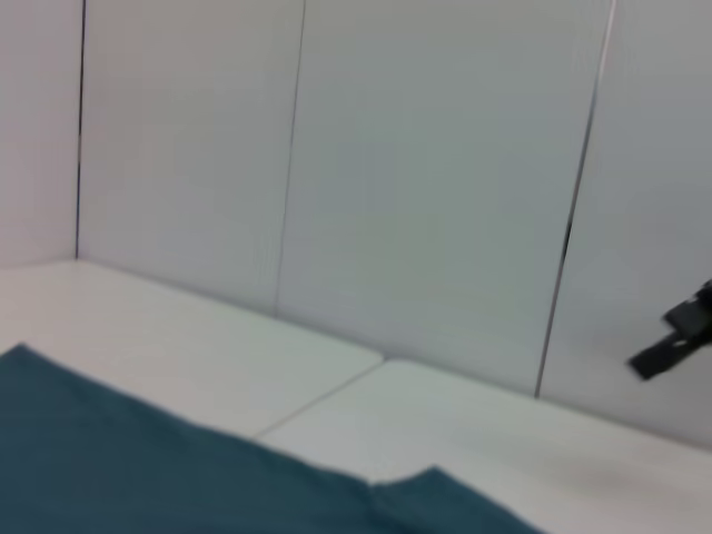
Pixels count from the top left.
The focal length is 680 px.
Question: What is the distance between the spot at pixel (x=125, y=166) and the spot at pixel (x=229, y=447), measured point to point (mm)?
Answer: Around 613 mm.

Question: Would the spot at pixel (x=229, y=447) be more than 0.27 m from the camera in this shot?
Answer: yep

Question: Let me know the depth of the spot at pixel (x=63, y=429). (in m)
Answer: About 0.578 m.

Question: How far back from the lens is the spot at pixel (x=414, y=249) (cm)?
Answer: It's about 86.8 cm away.

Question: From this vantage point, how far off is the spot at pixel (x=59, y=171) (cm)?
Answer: Depth: 105.2 cm.

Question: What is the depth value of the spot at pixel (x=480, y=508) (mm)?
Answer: The depth is 539 mm.

